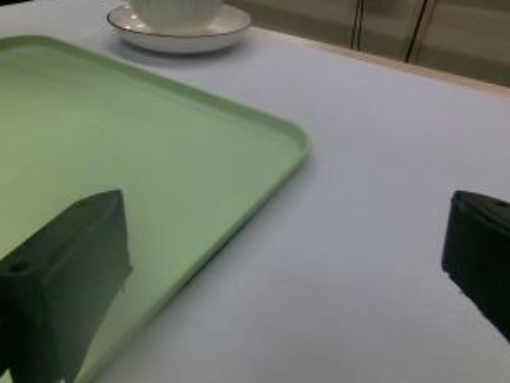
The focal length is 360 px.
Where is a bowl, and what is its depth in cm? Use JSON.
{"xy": [176, 5], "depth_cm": 39.5}
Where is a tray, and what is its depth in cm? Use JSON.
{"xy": [40, 126], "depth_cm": 28.2}
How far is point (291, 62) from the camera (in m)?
0.431
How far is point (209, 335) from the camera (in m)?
0.162
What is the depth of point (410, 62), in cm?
142.8
